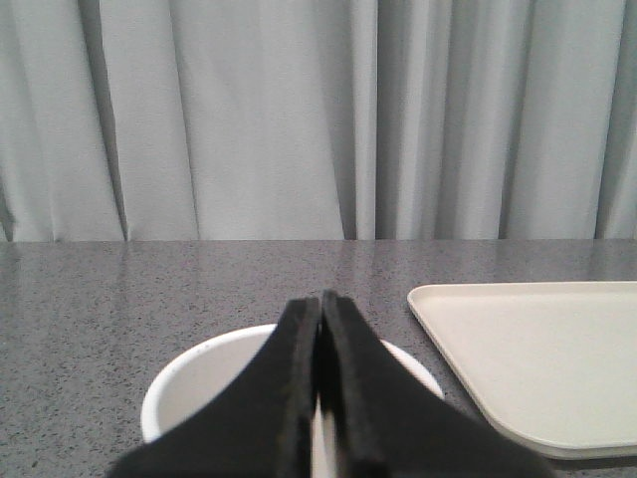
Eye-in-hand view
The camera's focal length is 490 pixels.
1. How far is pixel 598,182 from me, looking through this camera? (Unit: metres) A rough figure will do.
about 0.67 metres
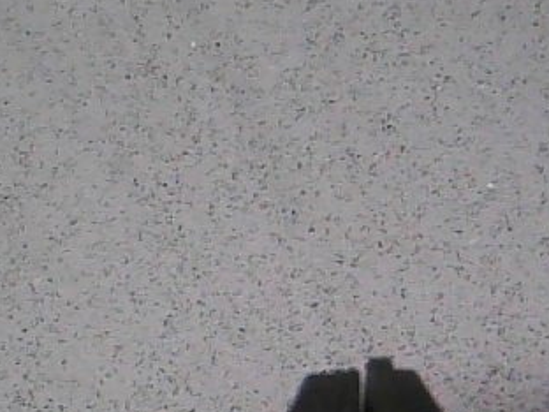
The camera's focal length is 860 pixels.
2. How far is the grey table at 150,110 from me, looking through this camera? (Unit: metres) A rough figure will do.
about 0.44 metres
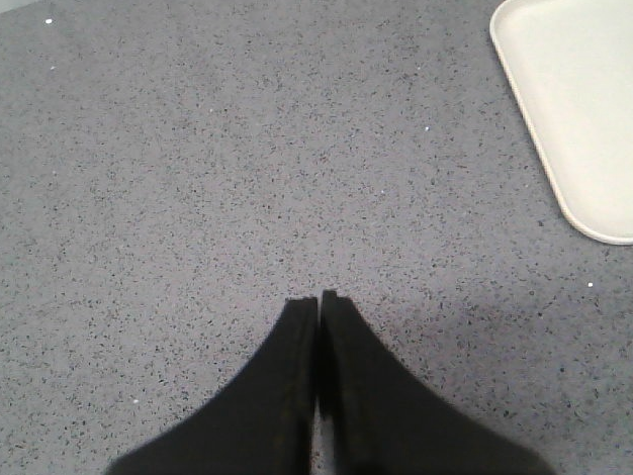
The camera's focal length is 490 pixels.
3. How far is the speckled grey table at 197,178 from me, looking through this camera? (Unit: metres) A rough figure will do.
about 0.41 metres
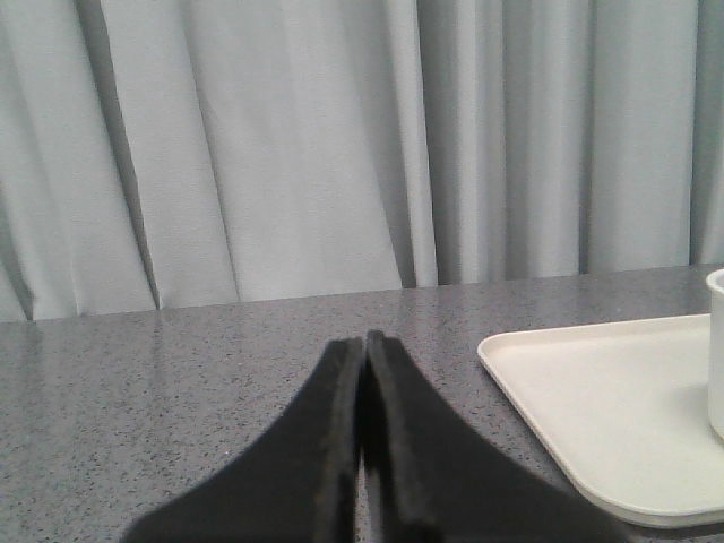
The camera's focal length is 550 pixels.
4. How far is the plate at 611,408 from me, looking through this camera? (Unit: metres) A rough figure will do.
about 0.35 metres
